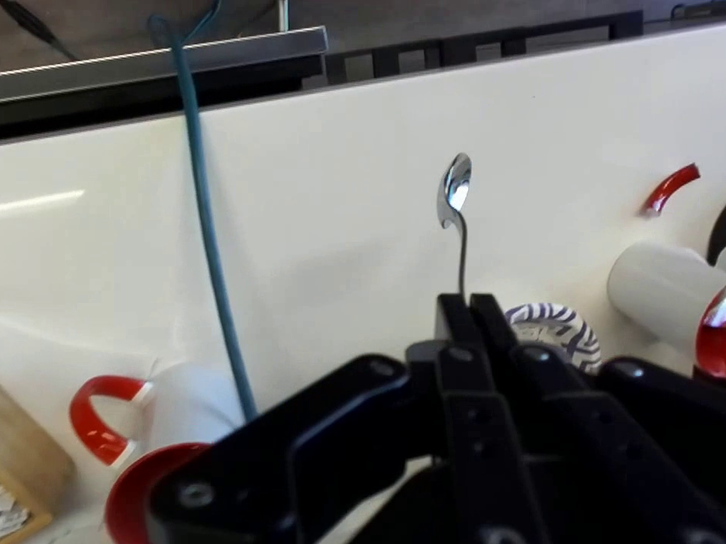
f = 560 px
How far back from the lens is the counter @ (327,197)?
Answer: ~40.8 cm
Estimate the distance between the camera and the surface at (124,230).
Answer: ~38.1 cm
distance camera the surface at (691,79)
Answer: ~45.3 cm
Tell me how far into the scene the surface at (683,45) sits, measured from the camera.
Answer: ~44.2 cm
